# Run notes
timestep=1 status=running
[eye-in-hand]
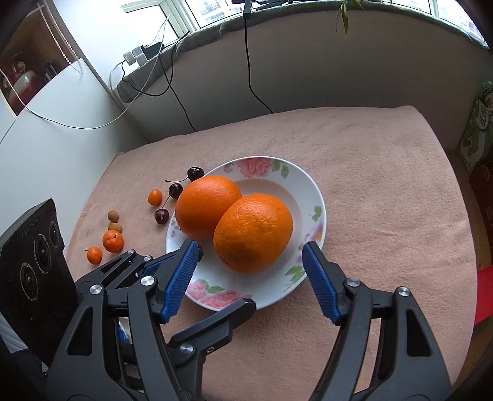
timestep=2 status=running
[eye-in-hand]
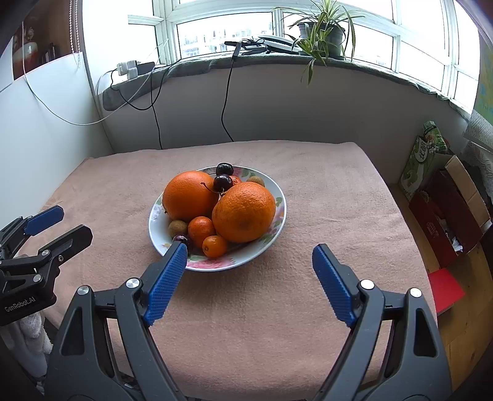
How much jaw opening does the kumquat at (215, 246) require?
2.7cm

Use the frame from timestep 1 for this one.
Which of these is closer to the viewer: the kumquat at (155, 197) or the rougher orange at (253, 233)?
the rougher orange

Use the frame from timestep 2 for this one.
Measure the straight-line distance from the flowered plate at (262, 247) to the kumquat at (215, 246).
4.8cm

